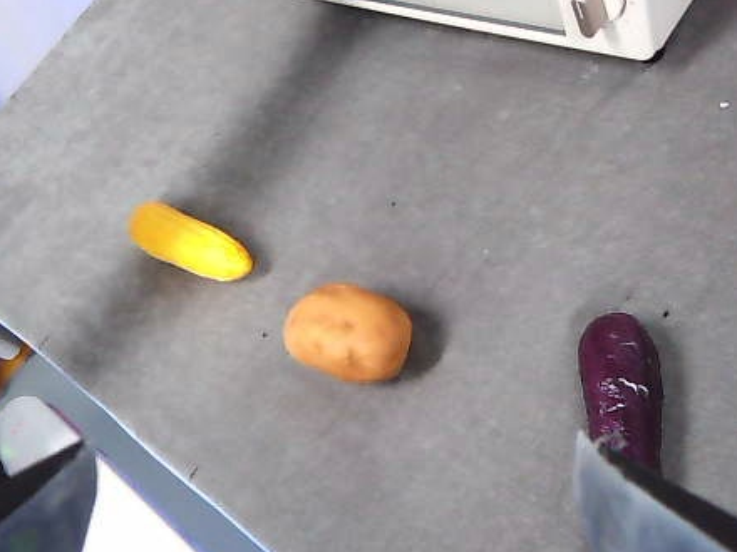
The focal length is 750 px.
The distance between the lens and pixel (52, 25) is 1.492m.
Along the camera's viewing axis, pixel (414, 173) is 0.583m out.
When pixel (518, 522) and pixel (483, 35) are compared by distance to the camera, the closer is pixel (518, 522).
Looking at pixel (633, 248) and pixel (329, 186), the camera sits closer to pixel (633, 248).
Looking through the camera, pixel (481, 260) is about 0.522m away.
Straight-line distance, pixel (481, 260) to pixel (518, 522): 0.179m.
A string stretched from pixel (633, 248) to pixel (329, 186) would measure 0.243m.
